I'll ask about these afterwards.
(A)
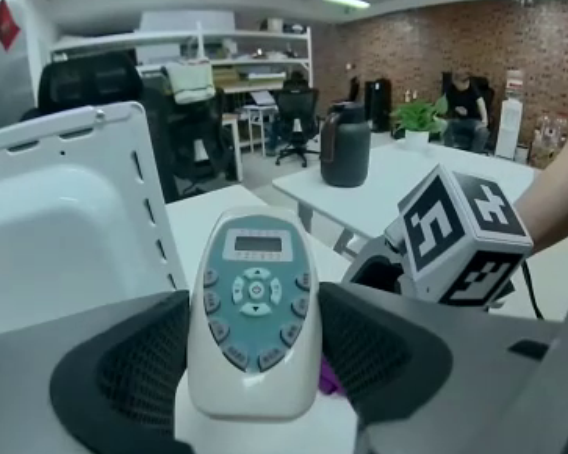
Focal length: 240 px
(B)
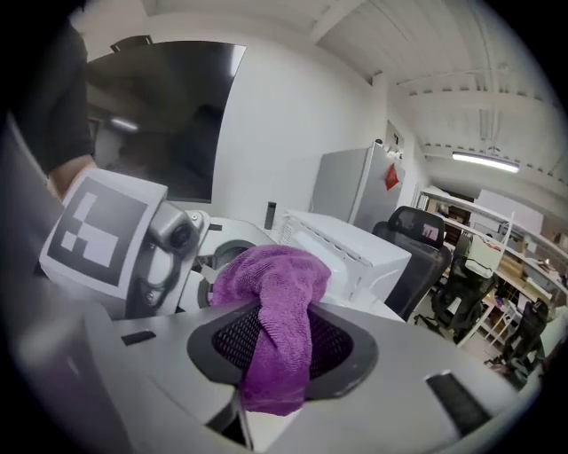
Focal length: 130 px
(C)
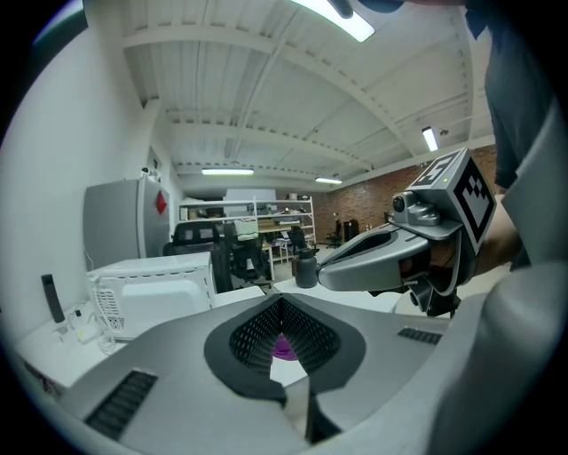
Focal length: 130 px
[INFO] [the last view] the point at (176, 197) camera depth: 2.886 meters
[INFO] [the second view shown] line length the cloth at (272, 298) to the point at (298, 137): 1.223 meters
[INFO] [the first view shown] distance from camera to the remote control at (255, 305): 0.093 meters
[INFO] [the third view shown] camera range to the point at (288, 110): 1.786 meters
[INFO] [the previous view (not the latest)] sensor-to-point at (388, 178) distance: 0.753 meters
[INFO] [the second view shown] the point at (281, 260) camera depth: 0.103 meters
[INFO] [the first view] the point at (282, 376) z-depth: 0.085 meters
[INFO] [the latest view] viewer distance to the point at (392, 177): 3.552 meters
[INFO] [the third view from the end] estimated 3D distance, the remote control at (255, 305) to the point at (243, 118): 3.669 meters
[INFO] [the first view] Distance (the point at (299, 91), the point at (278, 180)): 2.307 meters
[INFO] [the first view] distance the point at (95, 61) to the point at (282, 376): 0.952 meters
